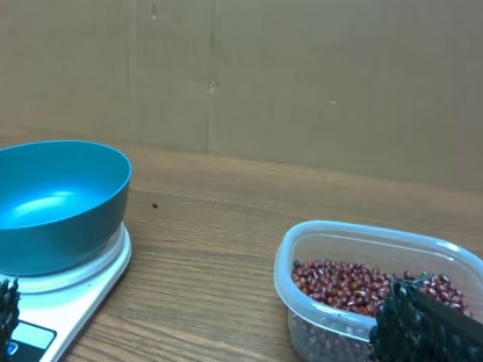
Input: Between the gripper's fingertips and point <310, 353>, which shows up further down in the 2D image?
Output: point <310, 353>
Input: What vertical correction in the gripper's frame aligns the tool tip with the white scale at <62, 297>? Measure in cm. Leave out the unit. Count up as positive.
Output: -16
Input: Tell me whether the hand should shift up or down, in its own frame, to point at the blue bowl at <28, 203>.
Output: down
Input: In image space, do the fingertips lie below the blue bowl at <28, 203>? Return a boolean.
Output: true
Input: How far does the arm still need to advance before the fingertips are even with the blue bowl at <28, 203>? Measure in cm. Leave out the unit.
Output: 27
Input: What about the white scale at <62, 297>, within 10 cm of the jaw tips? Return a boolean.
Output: false
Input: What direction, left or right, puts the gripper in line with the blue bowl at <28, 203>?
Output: left
